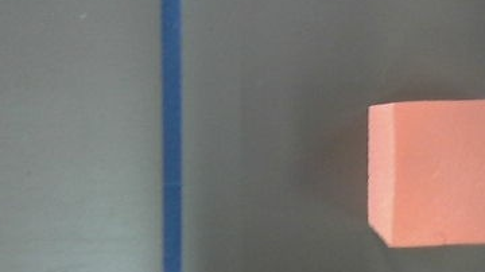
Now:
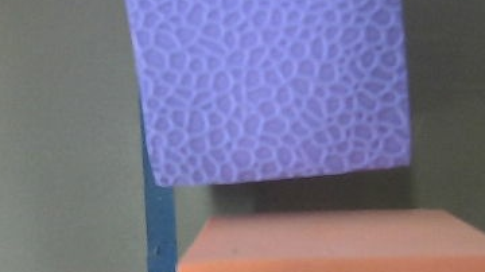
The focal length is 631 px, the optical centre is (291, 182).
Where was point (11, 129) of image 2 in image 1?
out of view
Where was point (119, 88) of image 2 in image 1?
out of view
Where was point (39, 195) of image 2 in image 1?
out of view
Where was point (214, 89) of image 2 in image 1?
out of view
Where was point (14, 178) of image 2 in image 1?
out of view
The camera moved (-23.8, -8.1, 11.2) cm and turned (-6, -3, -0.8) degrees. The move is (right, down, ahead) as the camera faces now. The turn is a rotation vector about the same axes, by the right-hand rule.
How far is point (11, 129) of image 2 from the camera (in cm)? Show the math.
In image 1: out of view, so can't triangulate
Depth ≈ 20.6 cm
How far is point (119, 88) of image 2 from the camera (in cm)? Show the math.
In image 1: out of view, so can't triangulate
Depth ≈ 20.2 cm
